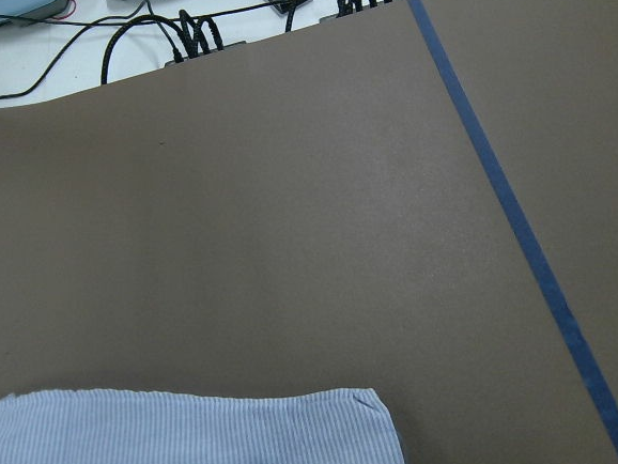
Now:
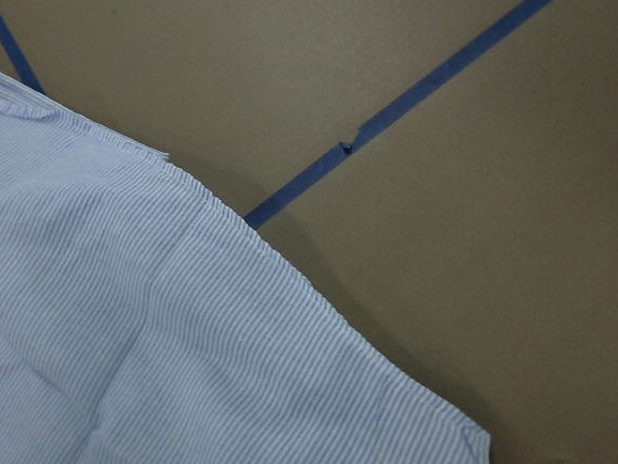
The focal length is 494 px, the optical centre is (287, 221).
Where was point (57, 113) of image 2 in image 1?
out of view
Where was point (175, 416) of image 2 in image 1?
out of view
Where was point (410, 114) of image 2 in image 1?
out of view
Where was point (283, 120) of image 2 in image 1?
out of view
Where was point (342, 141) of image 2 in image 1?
out of view
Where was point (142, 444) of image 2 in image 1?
out of view
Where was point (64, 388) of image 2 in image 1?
out of view
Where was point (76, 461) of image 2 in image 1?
out of view
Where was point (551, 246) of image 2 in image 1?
out of view
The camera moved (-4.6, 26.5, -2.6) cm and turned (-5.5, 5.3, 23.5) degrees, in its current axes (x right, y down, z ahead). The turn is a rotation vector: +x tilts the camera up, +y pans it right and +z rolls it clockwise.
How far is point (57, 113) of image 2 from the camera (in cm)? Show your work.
Match in image 1: out of view, so can't triangulate
Depth by eye ≈ 30.0 cm
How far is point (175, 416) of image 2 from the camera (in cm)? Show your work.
Match in image 1: out of view, so can't triangulate
Depth by eye ≈ 23.0 cm
